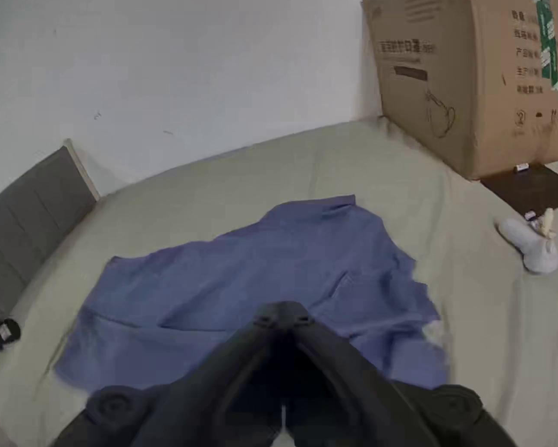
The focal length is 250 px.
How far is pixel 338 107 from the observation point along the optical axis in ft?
2.974

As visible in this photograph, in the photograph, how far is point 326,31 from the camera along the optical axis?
0.720 meters

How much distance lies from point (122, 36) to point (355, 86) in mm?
1011

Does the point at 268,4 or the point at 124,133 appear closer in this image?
the point at 268,4

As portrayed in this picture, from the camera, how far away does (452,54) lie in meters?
0.342

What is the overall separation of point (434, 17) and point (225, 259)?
0.697 meters

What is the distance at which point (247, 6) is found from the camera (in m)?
0.657

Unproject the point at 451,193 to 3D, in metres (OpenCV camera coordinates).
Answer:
(0.357, -0.055, 0.422)

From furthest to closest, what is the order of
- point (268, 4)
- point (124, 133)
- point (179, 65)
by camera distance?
point (124, 133) → point (179, 65) → point (268, 4)

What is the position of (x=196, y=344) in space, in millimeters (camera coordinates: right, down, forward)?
(-120, 180, 323)

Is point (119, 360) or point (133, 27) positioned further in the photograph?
point (133, 27)

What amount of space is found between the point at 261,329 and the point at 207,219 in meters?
0.536

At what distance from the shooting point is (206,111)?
0.915 m

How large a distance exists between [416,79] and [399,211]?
42.7 cm

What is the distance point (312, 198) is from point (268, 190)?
0.140 metres

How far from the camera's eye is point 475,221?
34.6cm

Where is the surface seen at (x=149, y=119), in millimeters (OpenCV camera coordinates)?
(-577, -451, 919)

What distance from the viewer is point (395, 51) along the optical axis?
59.3cm

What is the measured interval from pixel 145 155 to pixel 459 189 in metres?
1.207

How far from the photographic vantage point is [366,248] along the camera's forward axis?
0.377 metres

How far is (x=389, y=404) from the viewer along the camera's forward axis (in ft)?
0.158

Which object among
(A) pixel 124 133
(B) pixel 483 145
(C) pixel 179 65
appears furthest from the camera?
(A) pixel 124 133

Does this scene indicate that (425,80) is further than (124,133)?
No
